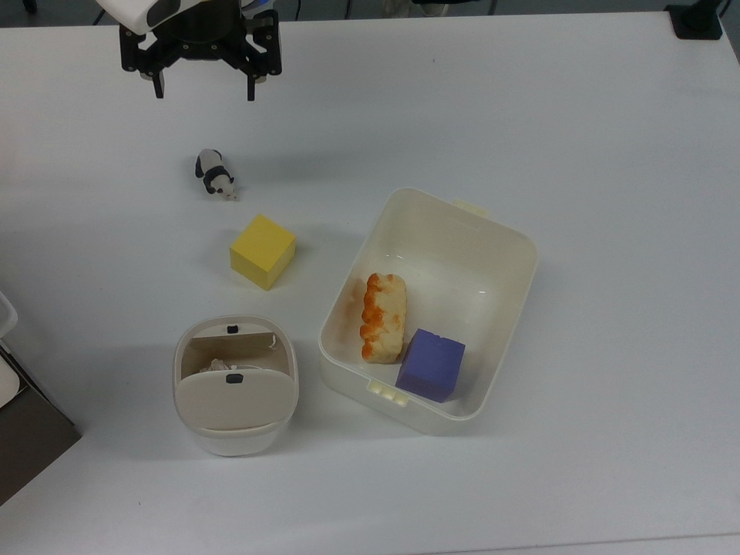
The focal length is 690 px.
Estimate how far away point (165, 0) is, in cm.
50.9
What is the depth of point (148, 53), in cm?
66.3
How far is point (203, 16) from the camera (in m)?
0.561
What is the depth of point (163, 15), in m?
0.519
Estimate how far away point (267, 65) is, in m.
0.655
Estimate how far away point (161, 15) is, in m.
0.518
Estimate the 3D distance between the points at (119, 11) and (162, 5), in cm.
3.1
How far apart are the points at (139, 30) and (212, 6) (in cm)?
7.3
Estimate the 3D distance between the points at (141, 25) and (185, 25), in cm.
6.7
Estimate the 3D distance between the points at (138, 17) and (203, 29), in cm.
8.3
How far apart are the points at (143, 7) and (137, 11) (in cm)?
0.6
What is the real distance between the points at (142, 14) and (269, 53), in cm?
16.4
